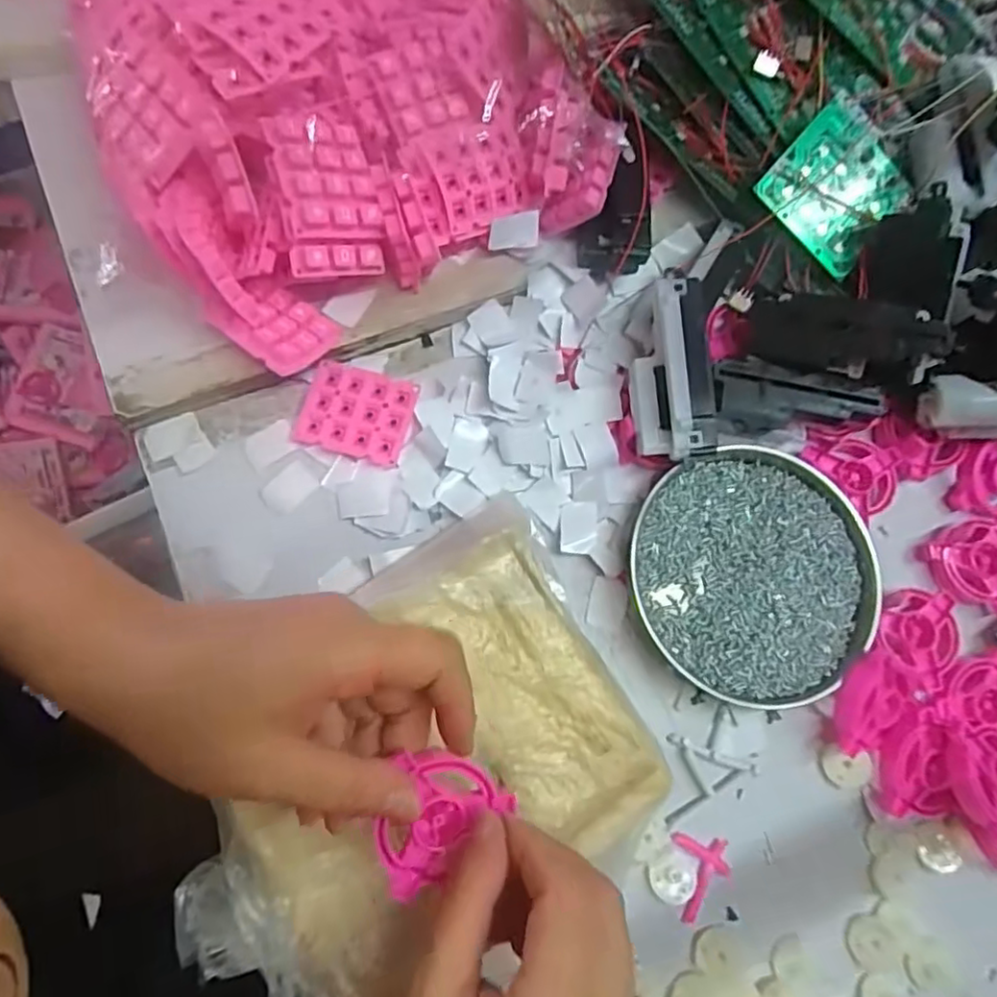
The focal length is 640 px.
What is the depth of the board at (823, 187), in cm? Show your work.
Opposite edges: (878, 129), (782, 225)
Real size ~ 7.6 cm
Size in pixels = sqrt((878 - 782)**2 + (225 - 129)**2) = 136 px
Depth = focal length * real size / size in pixels = 640 * 7.6 / 136 = 35.8 cm
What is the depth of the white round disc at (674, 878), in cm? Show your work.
Opposite edges: (675, 849), (675, 907)
Real size ~ 2.9 cm
Size in pixels = 907 - 849 = 58 px
Depth = focal length * real size / size in pixels = 640 * 2.9 / 58 = 32.0 cm
